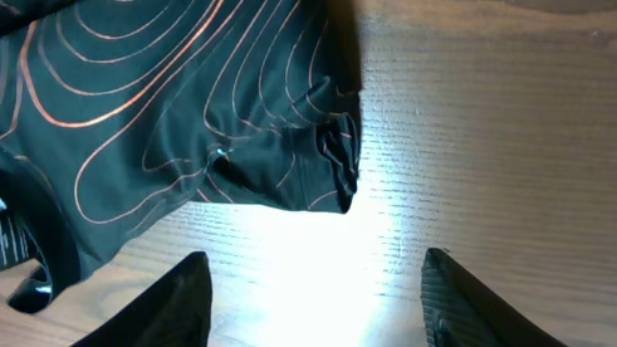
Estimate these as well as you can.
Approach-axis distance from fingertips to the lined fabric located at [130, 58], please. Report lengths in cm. 10.2
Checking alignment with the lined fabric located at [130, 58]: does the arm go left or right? left
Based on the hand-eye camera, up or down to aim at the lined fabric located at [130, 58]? up
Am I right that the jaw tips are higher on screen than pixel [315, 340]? yes
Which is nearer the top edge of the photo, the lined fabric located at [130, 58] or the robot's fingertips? the lined fabric located at [130, 58]
